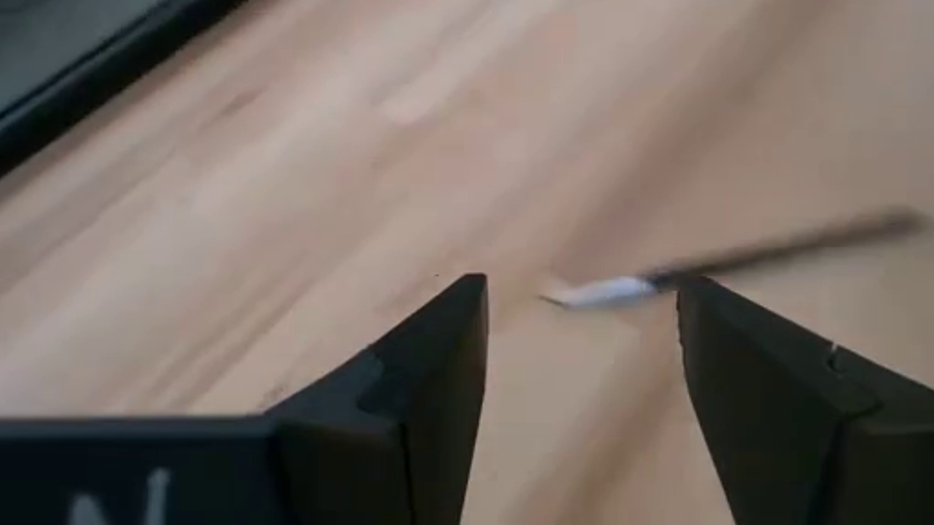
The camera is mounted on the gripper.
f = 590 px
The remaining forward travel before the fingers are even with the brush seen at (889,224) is eleven centimetres.
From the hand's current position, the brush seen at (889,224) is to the right.
